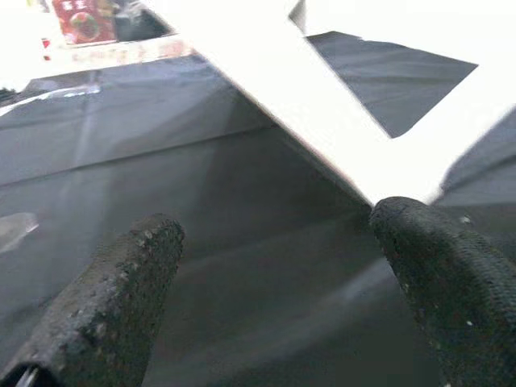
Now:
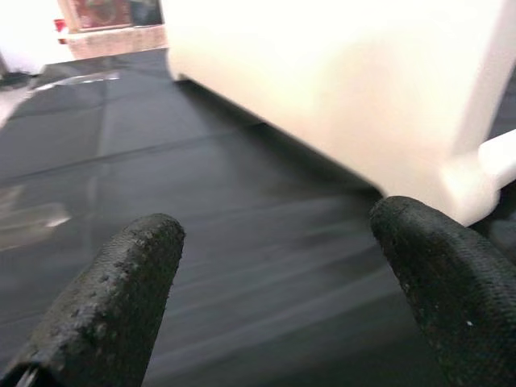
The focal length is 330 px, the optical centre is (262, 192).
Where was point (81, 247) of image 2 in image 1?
[48, 255]
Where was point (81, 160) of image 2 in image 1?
[56, 171]
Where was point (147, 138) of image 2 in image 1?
[124, 148]
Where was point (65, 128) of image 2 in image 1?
[42, 140]
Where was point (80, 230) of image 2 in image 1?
[48, 239]
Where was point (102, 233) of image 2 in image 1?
[71, 241]
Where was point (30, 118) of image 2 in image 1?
[7, 131]
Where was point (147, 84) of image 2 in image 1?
[127, 97]
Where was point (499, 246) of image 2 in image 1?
hidden
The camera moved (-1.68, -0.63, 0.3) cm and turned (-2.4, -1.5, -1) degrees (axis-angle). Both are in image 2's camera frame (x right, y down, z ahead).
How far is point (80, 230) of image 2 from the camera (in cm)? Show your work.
Same point in image 1: (48, 239)
Lens distortion: small
Without the rotation = (48, 239) rotated by (2.4, 1.5, 1) degrees = (60, 221)
Disparity in x = 60 - 80 = -20 px
Pixels from centre = 60 - 262 = -202 px
Depth = (focal length * move right - pixels from centre * move ahead) / disparity = (330 * (-1.68) - (-202) * 0.3) / (-20) = (-554.4 - (-60.6)) / (-20) = -493.8 / (-20) = 24.7 cm
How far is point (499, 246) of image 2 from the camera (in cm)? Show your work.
Same point in image 1: hidden, so can't triangulate
Depth ~ 20.6 cm
